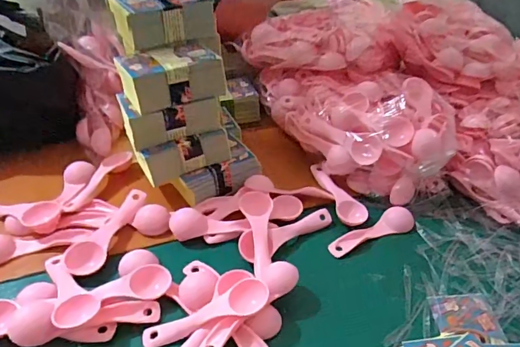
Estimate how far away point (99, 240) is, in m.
0.431
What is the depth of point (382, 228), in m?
0.477
